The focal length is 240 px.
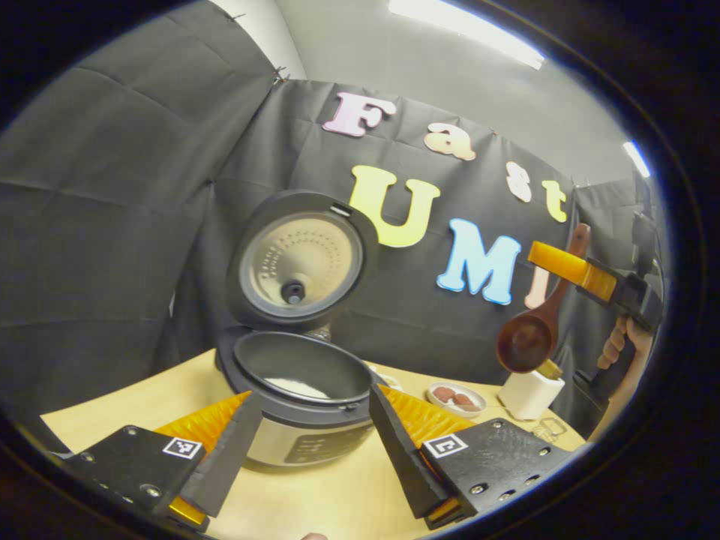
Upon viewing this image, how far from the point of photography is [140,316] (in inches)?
20.28

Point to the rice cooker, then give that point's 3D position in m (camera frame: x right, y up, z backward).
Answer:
(298,397), at (-0.061, -0.160, -0.223)

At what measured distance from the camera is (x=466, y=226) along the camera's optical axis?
0.89m

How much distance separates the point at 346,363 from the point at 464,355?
723mm

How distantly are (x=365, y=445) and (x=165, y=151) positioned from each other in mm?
1034

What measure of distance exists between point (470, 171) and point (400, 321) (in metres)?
0.78

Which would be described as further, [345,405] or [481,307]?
[481,307]

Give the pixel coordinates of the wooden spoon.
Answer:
(527, 342)

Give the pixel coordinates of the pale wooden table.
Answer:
(313, 495)

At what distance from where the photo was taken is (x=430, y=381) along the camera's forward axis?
2.539 ft

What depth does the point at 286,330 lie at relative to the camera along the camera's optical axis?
0.42 meters

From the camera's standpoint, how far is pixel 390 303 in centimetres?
88.6

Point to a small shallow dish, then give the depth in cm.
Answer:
(457, 395), 62.8 cm

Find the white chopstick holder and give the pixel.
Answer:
(529, 394)

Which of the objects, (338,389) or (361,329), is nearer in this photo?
(338,389)

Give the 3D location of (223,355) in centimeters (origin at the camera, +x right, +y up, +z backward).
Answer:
(-17.1, -12.6, -25.4)

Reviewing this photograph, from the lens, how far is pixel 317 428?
190 millimetres

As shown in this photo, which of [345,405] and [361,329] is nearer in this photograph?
[345,405]

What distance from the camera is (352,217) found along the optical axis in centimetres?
37.4

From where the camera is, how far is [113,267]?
40.4 cm

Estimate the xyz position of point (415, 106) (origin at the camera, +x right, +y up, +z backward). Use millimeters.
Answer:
(334, 915, -916)
